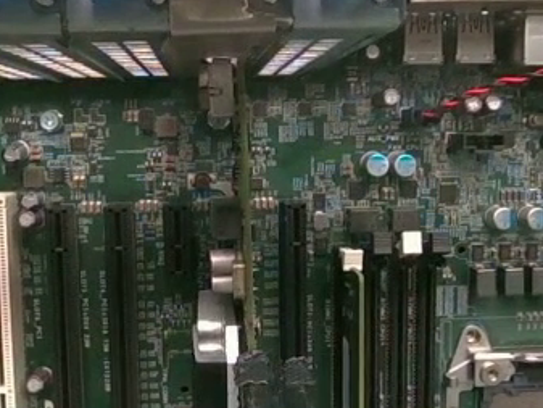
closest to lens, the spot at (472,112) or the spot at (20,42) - the spot at (20,42)
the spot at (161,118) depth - 221 mm
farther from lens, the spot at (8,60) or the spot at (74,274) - the spot at (74,274)
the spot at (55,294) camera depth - 223 mm
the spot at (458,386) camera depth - 241 mm
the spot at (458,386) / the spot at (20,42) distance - 195 mm
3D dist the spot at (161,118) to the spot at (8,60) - 75 mm
